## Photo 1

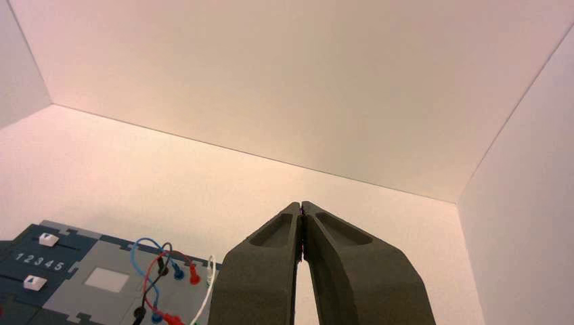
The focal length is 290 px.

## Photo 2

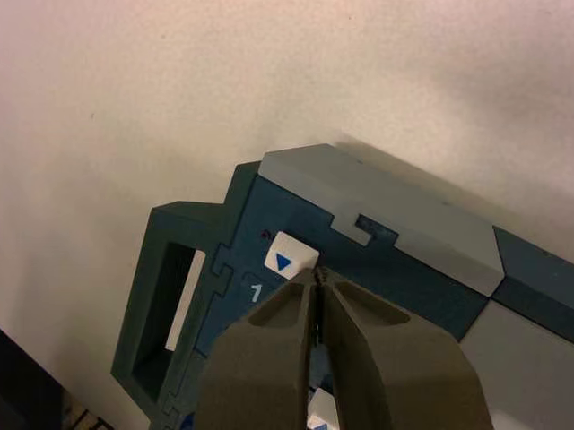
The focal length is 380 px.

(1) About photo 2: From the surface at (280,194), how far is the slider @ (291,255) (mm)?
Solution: 25 mm
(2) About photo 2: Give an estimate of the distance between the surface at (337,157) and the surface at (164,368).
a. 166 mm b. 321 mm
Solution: a.
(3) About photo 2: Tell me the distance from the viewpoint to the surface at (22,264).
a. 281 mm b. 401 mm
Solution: b.
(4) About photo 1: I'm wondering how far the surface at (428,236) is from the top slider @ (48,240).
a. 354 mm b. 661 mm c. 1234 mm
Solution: b.
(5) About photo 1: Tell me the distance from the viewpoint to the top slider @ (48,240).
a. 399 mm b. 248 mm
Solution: a.
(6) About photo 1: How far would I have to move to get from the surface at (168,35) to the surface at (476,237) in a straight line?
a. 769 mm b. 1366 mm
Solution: a.
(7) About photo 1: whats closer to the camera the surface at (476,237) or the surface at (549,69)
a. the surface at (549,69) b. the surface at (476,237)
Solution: a.
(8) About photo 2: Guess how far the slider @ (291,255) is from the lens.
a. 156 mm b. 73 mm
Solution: a.
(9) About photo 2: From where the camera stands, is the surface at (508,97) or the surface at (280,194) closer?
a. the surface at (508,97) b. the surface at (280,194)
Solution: b.
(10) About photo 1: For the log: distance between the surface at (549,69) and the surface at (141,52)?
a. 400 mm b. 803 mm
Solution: b.
